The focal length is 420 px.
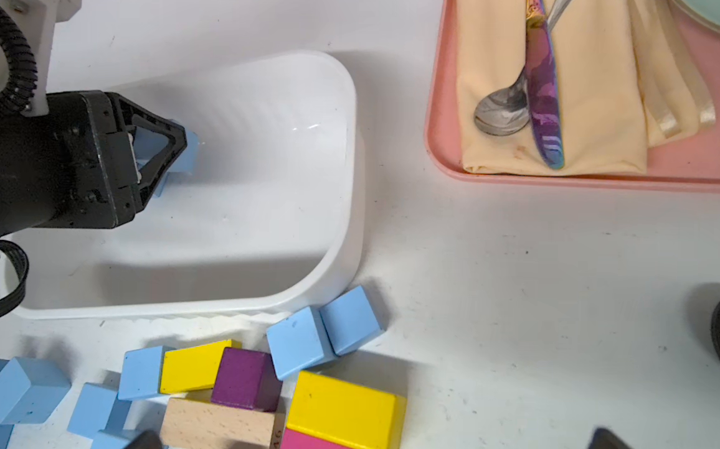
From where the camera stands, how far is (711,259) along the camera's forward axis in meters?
0.22

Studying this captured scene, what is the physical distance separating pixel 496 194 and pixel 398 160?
0.07m

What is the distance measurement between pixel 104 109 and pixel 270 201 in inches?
4.98

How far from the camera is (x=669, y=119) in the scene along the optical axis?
231 millimetres

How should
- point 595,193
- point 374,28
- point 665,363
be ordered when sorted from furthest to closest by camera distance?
point 374,28
point 595,193
point 665,363

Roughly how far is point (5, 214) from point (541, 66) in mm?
313

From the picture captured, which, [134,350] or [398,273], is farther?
[134,350]

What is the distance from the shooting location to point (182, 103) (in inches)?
12.89

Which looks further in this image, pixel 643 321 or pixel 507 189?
pixel 507 189

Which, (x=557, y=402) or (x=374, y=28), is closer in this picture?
(x=557, y=402)

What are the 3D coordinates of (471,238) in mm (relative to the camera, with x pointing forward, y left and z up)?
(266, -72, -8)

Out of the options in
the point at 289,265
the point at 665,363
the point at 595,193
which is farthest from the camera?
the point at 289,265

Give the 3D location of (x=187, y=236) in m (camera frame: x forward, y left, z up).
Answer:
(0.331, 0.133, -0.008)

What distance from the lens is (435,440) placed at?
0.762 ft

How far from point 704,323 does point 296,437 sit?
0.23 metres

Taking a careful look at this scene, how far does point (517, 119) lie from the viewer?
270mm

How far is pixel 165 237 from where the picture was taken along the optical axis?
0.34m

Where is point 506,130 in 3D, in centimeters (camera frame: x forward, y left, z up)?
(26.8, -9.6, 5.8)

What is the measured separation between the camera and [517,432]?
0.728ft

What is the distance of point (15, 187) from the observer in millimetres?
197

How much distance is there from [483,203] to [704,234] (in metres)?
0.12

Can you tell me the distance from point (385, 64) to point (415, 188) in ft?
0.37

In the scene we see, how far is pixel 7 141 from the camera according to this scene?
0.642 ft
